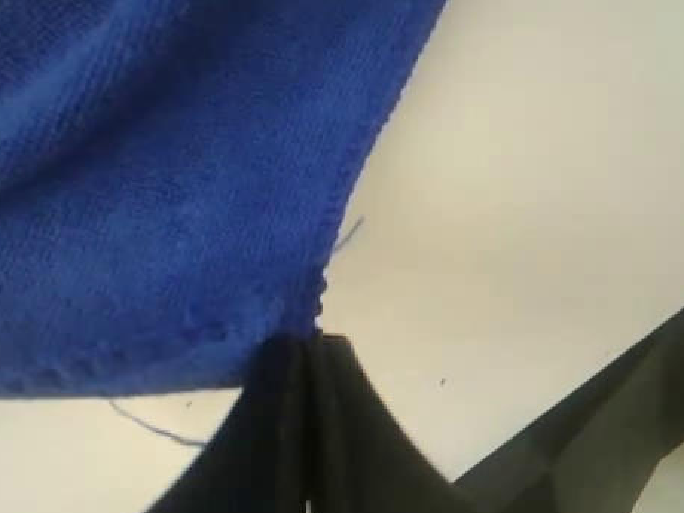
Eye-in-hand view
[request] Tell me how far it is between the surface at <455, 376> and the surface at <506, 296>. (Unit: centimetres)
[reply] About 2.7 centimetres.
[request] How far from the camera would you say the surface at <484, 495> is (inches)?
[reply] About 9.3 inches.
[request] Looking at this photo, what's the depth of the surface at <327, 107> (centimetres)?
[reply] About 14.1 centimetres.
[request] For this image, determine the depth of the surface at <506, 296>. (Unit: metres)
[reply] About 0.202 metres.
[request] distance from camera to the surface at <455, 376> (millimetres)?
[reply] About 210 millimetres.
